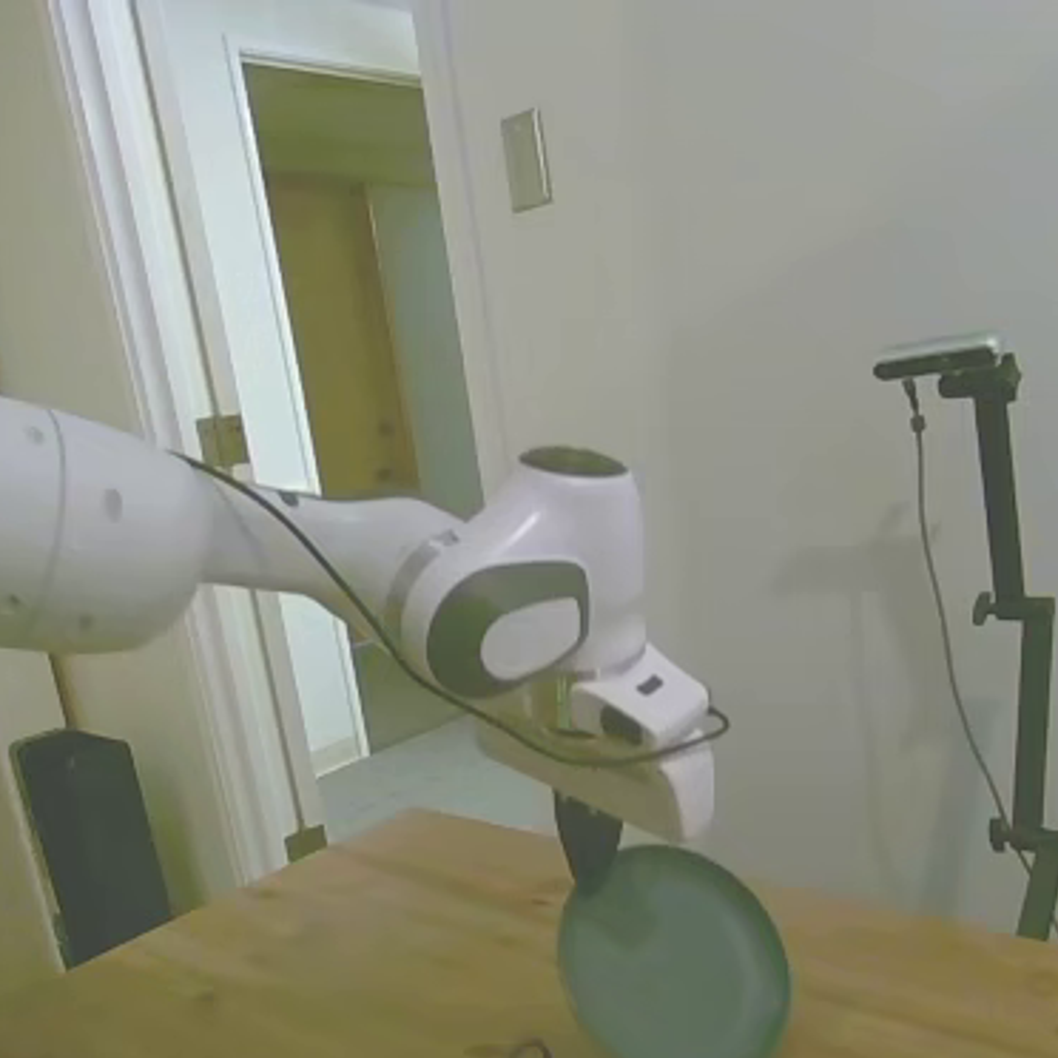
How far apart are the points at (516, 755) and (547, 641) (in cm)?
19.0
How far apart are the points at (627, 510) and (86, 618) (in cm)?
32.2
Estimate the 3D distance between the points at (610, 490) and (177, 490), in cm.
26.1
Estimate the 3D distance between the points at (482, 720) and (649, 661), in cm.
15.6
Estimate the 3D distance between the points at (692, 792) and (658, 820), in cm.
3.5
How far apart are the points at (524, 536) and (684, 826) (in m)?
0.23
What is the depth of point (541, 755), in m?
0.81
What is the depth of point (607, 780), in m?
0.77
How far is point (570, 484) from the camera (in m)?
0.66
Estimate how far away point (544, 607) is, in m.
0.65
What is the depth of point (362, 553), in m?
0.69
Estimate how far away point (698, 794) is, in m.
0.74
